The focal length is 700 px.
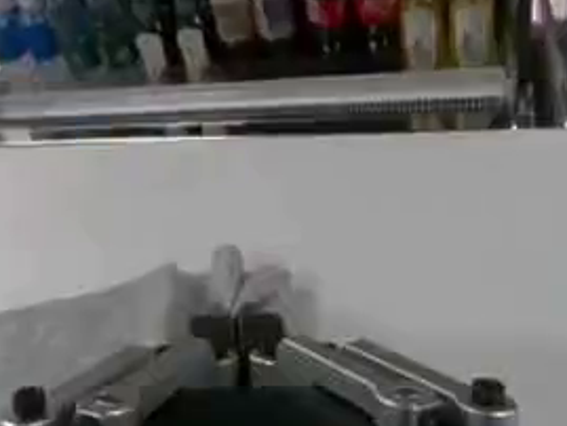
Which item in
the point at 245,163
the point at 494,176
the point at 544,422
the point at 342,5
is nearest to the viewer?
the point at 544,422

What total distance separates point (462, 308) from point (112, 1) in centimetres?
101.5

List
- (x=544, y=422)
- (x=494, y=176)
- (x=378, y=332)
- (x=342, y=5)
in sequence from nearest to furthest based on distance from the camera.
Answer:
1. (x=544, y=422)
2. (x=378, y=332)
3. (x=494, y=176)
4. (x=342, y=5)

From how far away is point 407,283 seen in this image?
0.748 feet

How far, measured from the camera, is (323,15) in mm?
1034

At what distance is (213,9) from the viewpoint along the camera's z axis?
1.06m

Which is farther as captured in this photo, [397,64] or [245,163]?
[397,64]

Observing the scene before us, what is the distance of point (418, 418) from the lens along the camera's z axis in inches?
5.70

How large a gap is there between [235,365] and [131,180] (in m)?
0.14

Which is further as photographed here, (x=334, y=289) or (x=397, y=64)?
(x=397, y=64)

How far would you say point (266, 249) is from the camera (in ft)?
0.82

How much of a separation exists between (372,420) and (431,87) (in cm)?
91.7

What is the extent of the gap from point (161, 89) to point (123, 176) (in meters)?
0.86

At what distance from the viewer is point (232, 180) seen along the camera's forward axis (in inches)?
11.21

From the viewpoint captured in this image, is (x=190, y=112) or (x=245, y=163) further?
(x=190, y=112)

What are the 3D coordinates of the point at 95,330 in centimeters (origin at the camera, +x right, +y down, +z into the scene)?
(-6.3, 3.9, 23.1)

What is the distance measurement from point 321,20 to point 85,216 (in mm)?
820

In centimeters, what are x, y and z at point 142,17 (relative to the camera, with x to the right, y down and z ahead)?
(-22.9, -31.5, 110.0)

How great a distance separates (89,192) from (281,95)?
777 mm

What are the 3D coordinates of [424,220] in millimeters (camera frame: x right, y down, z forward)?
(49, 2, 249)

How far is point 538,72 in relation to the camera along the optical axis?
96.4 cm

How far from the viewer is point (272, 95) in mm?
1051

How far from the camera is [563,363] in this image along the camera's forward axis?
199 mm
